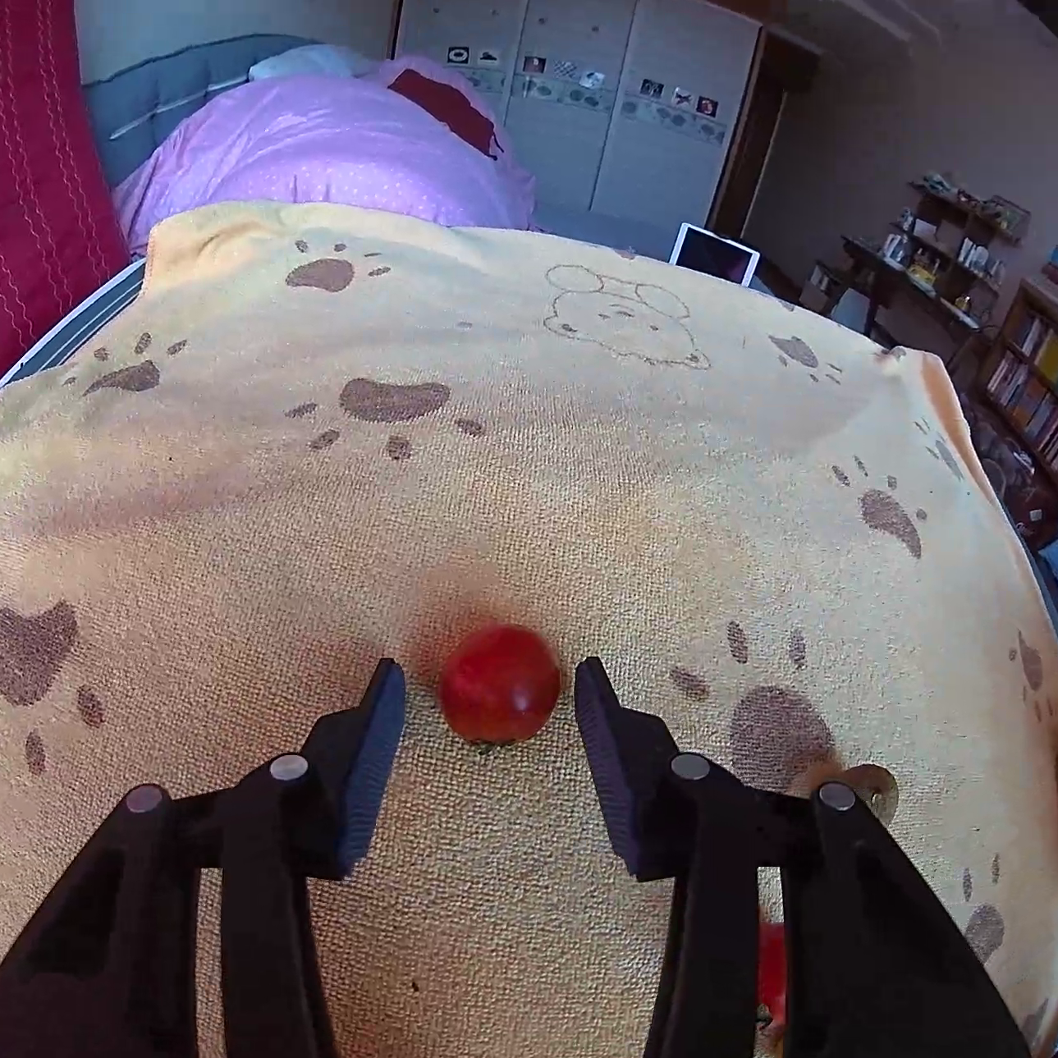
The breadth of the tomato at (501,683) is about 0.028m.
Weighing the tomato at (501,683) against the pink quilt at (309,139) for camera distance, the nearer is the tomato.
